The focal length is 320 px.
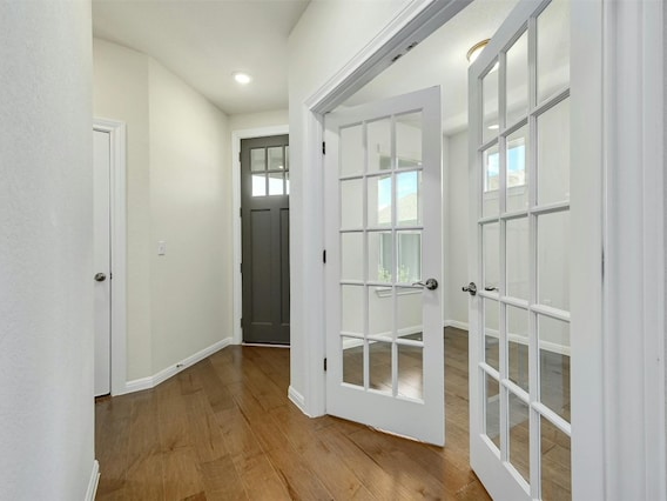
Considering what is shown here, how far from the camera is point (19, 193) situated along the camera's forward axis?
2.37 ft

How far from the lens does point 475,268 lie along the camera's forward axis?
148cm

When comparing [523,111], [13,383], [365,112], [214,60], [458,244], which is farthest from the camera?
[458,244]

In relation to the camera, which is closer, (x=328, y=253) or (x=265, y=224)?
(x=328, y=253)

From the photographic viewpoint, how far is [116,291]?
2.45 m

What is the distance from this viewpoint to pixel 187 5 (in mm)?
2103

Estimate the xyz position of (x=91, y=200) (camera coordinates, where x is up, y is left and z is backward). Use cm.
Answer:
(23, 113, -149)

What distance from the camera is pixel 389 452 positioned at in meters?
1.67

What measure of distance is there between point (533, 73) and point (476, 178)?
1.60ft

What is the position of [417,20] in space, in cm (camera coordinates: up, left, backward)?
(90, -33, -125)

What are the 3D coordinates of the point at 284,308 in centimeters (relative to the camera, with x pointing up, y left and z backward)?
(-66, 55, -361)

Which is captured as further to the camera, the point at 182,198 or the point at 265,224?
the point at 265,224

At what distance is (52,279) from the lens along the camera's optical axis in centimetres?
92

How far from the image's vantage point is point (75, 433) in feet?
3.78

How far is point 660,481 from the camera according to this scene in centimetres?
55

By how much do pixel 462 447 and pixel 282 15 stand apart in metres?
2.92

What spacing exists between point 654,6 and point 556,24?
54 cm

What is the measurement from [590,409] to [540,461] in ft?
1.79

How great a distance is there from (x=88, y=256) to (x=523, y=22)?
1.94 meters

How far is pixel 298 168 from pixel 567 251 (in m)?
1.66

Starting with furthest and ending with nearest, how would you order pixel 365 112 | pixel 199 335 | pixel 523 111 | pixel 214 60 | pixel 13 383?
1. pixel 199 335
2. pixel 214 60
3. pixel 365 112
4. pixel 523 111
5. pixel 13 383

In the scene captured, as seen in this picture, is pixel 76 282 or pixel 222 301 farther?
pixel 222 301

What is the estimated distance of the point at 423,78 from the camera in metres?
2.89
